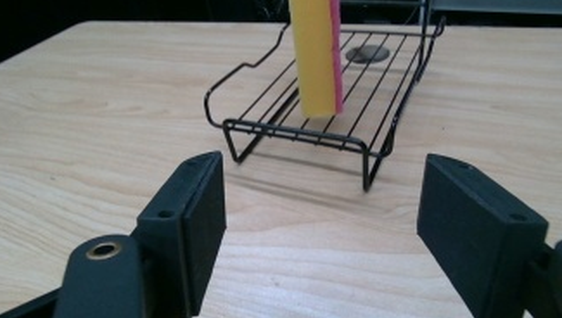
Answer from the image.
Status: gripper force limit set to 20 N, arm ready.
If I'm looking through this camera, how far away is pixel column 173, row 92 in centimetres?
42.2 cm
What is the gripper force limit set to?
20 N
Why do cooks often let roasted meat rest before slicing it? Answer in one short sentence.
Resting helps the meat keep more of its juices when it is cut.
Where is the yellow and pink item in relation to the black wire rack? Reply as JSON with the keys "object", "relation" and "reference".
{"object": "yellow and pink item", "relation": "on", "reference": "black wire rack"}
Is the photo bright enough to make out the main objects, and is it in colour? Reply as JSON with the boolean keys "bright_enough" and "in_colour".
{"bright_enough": true, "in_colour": true}
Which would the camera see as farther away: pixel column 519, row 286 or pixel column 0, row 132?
pixel column 0, row 132
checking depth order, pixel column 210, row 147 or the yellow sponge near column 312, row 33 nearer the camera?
the yellow sponge near column 312, row 33
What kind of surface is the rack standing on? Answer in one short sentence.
The rack is standing on a light tabletop with a wood-grain look.
